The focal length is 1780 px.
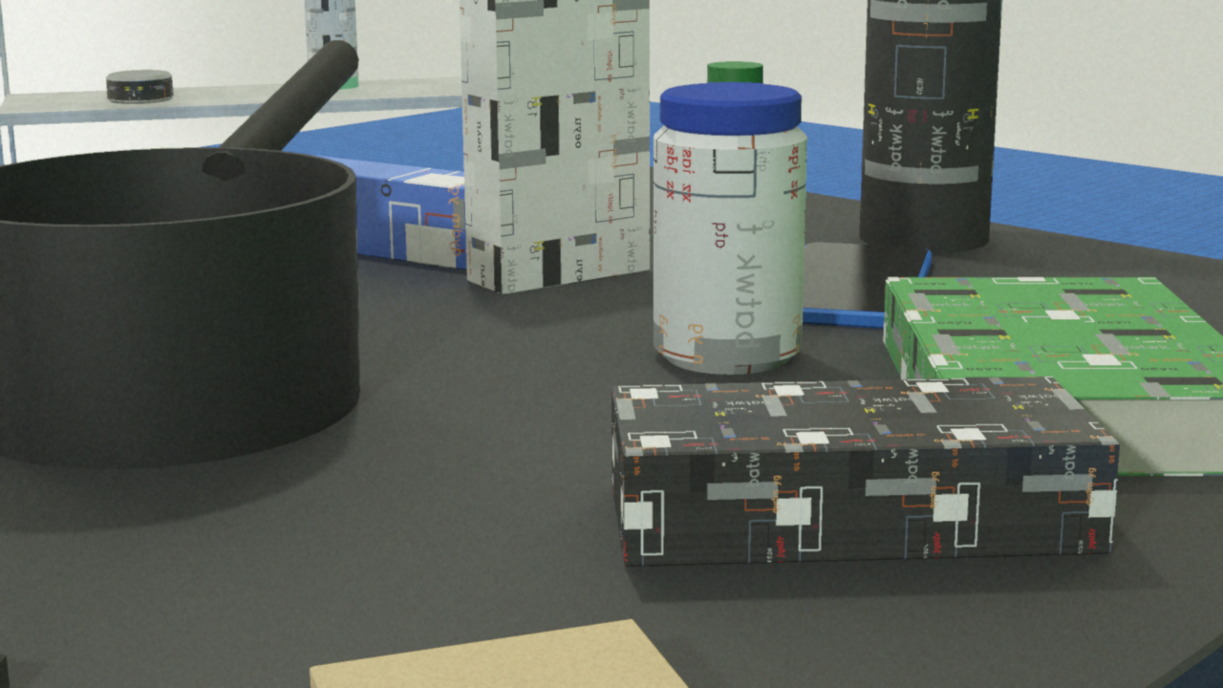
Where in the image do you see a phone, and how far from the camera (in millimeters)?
(855, 281), 920 millimeters

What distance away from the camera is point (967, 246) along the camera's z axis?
1.022 m

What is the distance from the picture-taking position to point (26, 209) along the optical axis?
0.782 meters

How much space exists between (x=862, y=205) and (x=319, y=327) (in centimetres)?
43.3

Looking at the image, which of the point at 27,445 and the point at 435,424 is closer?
the point at 27,445

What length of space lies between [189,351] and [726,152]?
0.792ft

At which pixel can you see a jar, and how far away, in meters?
(729, 226), 0.768 meters

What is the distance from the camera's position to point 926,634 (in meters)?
0.536

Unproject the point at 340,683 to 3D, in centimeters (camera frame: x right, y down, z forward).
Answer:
(-6.9, 8.7, 45.6)

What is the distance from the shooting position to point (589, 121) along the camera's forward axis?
935 mm

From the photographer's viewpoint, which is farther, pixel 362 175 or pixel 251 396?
pixel 362 175

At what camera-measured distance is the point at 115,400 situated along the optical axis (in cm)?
67.0

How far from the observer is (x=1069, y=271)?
0.972m

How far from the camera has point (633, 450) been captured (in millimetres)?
577

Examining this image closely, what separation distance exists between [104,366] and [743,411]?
0.241 m

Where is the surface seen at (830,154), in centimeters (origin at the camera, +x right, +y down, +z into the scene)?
(68.4, -59.2, 555.4)

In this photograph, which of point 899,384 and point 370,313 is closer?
point 899,384

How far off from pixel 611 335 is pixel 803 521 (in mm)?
284

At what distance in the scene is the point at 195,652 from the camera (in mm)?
527
